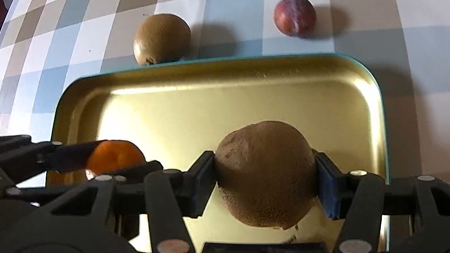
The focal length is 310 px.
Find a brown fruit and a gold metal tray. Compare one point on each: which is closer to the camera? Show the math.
Brown fruit: at (263, 162), depth ≈ 12.1 cm
Gold metal tray: at (178, 109), depth ≈ 27.3 cm
Comparison: 12.1 < 27.3
Closer: brown fruit
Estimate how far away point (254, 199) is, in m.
0.12
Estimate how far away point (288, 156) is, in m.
0.12
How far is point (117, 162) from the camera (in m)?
0.18
